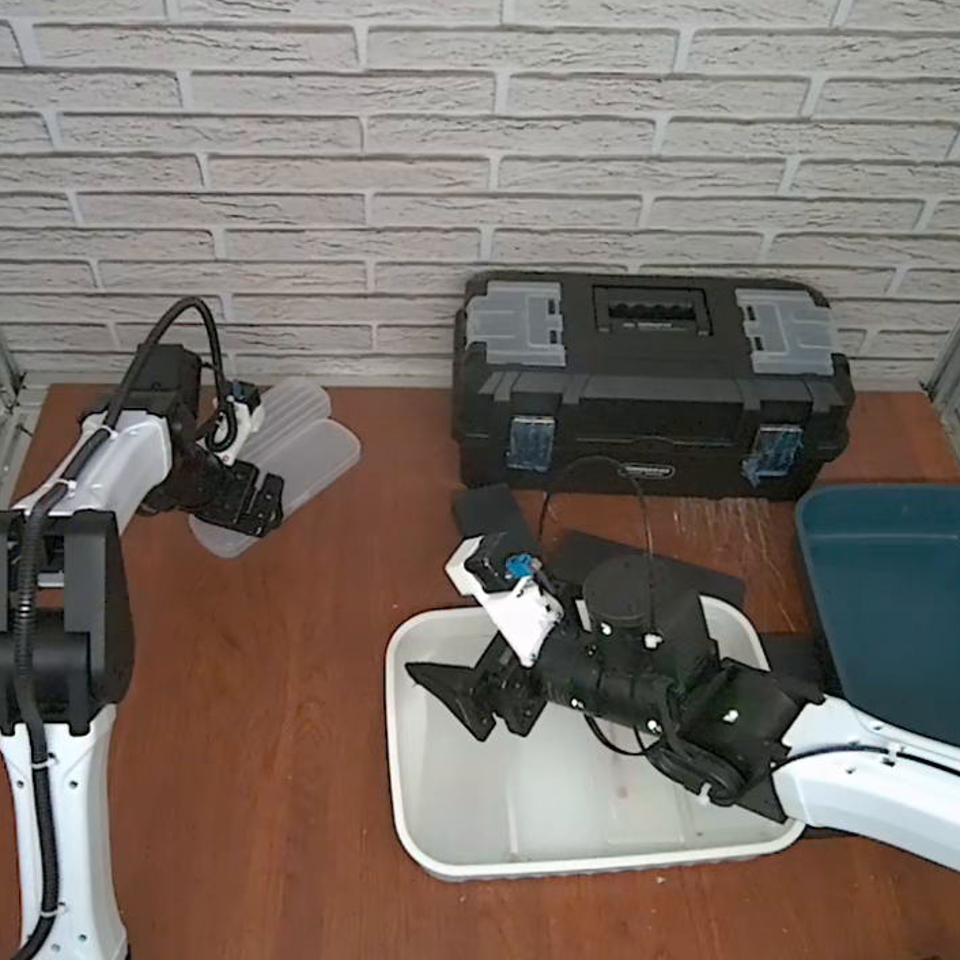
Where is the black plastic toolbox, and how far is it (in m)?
(589, 382), 0.996 m
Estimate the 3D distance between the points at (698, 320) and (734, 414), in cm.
11.8
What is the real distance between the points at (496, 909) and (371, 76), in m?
0.781
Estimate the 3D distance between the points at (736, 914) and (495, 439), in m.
0.493
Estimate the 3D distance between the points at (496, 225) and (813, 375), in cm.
37.7
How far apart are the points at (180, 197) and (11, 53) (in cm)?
20.9
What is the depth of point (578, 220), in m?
1.103
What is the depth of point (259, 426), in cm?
102.5
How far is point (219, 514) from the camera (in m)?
0.968
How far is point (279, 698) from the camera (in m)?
0.966
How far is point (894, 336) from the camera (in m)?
1.226
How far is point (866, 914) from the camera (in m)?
0.843
